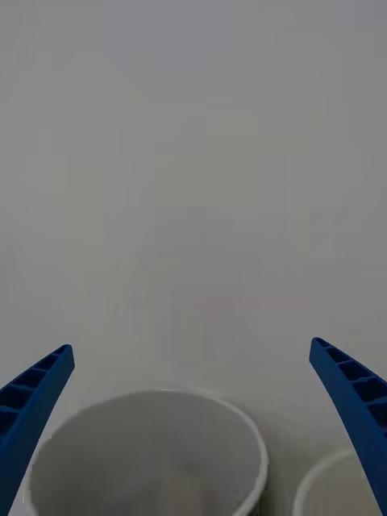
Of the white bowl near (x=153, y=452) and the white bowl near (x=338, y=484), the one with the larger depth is the white bowl near (x=153, y=452).
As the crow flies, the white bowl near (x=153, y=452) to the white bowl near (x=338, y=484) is 7.9 in.
